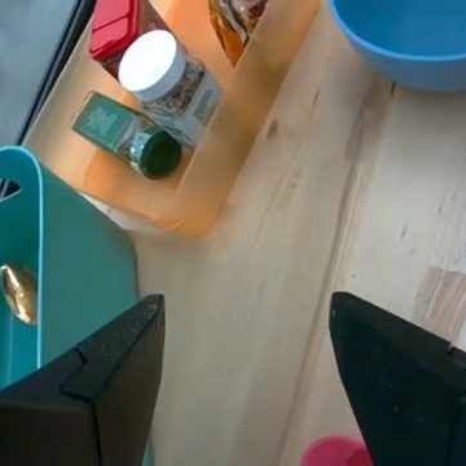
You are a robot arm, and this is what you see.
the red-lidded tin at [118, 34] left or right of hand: left
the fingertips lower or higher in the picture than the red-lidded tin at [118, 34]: lower
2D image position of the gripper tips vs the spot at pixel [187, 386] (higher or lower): higher
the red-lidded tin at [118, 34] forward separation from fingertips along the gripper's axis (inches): 10.6
